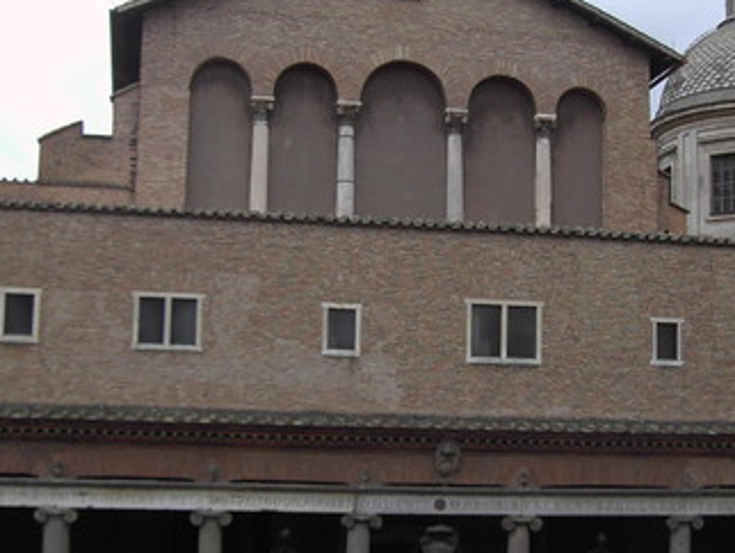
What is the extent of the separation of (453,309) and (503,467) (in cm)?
260

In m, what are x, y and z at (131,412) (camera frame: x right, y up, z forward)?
(-3.50, -2.01, 18.95)

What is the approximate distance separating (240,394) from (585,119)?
36.0 ft

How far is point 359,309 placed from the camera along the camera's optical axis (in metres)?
20.0

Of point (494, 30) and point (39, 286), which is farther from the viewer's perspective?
point (494, 30)

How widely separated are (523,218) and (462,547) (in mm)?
6900

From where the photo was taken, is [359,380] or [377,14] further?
[377,14]

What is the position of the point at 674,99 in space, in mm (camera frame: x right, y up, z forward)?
(8900, 5127, 37026)

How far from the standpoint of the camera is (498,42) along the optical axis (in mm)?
26151

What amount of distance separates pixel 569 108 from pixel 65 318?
40.1 feet

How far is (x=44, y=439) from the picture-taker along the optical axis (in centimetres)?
1884

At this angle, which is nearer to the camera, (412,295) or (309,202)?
(412,295)

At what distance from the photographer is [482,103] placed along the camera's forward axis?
26.4 m

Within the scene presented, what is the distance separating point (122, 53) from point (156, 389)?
9.96m

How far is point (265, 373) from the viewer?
19.7 metres

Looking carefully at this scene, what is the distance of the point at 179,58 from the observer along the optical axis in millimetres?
25153

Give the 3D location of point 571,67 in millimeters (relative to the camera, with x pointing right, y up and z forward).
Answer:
(4226, 4318, 26463)

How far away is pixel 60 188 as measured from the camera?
25492 millimetres

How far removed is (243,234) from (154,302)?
68.3 inches

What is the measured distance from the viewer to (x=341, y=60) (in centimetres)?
2555

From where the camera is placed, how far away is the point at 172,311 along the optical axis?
19.7m
